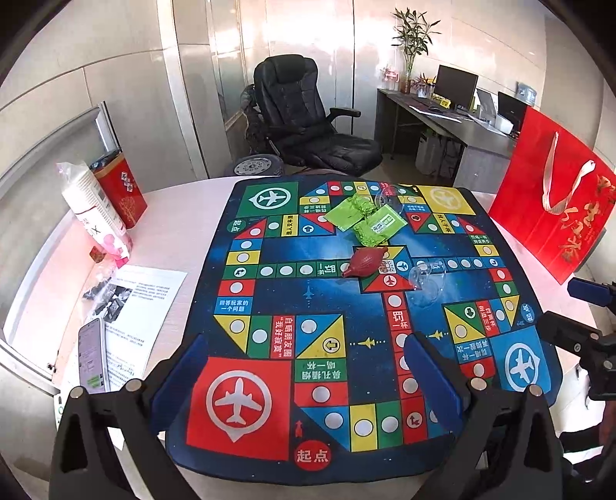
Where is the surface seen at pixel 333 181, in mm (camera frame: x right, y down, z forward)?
(68, -194, 514)

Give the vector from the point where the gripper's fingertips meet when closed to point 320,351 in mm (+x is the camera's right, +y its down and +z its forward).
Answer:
(20, 67, 144)

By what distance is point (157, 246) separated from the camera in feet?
1.40

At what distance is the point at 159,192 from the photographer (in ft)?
1.90

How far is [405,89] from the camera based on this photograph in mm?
1640

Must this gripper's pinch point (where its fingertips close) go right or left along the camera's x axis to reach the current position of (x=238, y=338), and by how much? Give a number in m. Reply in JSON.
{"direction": "left", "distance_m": 0.084}

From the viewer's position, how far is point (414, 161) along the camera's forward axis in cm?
216.4

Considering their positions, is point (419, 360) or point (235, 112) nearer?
point (419, 360)

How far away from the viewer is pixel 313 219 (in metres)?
0.43

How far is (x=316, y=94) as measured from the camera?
141.0 cm

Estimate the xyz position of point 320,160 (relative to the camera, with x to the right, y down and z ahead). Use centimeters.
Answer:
(9.3, -60.9, 126.3)

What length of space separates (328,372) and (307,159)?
1.30 meters

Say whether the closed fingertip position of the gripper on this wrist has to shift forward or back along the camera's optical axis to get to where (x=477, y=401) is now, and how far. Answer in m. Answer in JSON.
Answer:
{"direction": "back", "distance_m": 0.077}

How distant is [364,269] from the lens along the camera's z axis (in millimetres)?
325

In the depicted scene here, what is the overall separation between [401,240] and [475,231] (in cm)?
18.6

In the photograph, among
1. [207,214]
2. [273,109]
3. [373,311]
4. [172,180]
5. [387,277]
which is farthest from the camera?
[273,109]

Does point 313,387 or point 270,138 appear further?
point 270,138

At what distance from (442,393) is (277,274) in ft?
0.99

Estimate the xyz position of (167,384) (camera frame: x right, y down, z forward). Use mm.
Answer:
(-51, 44, 70)

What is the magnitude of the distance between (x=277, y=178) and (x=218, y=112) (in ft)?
3.13

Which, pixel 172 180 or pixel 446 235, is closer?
pixel 446 235

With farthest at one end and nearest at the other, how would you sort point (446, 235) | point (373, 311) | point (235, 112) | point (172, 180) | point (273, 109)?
point (235, 112) > point (273, 109) > point (172, 180) > point (446, 235) > point (373, 311)

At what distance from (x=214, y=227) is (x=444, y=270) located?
0.42 m

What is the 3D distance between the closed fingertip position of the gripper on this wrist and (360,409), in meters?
0.17

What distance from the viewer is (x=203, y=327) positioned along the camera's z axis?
0.997 ft

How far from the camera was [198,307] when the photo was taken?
1.068 ft

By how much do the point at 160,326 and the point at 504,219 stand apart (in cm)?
71.1
